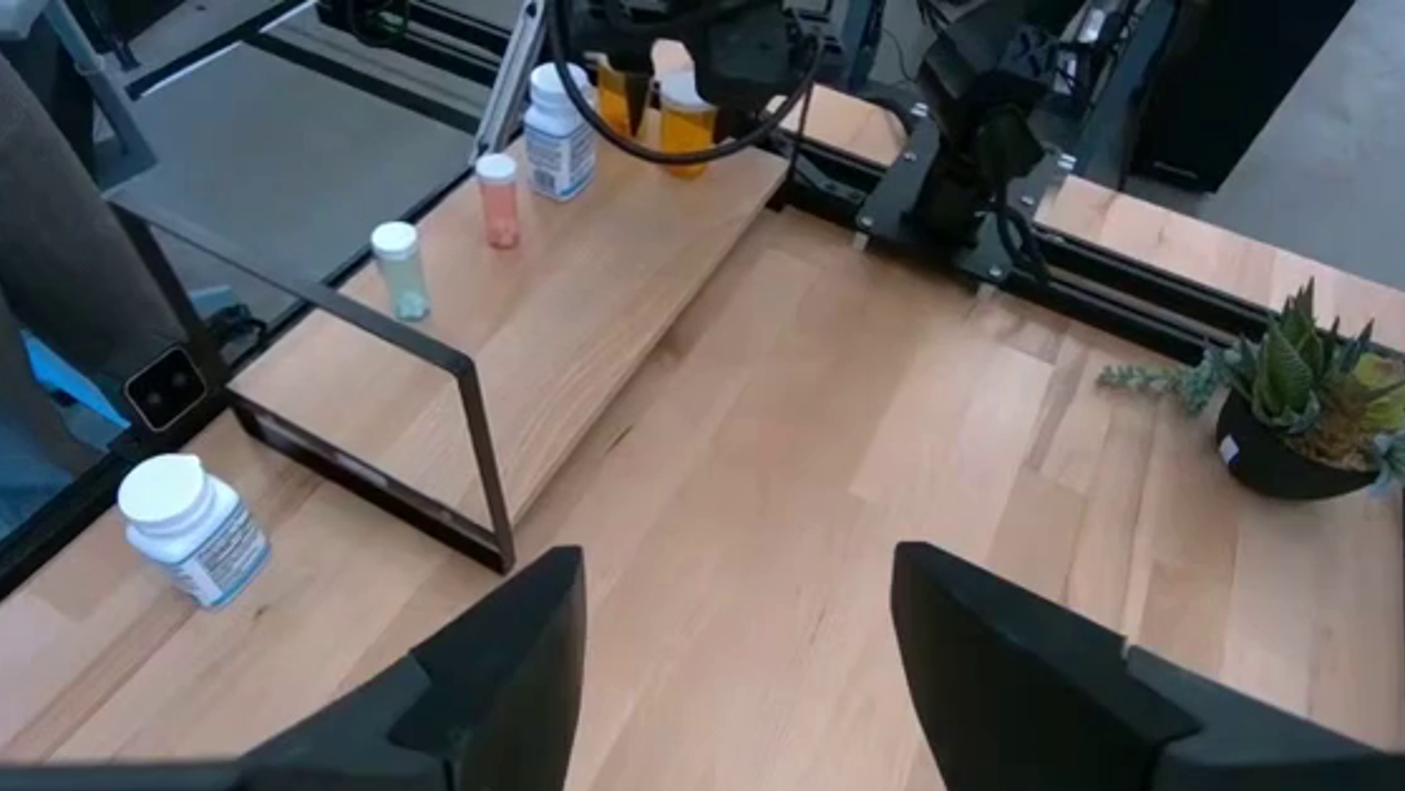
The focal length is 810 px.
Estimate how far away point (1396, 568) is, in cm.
51.8
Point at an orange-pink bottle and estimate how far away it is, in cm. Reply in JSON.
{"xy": [492, 167], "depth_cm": 52.9}
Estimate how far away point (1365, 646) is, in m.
0.482
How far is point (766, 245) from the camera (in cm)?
66.1
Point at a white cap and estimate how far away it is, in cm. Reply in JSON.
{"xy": [391, 235], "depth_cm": 47.8}
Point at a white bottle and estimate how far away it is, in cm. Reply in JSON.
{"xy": [190, 527], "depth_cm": 39.9}
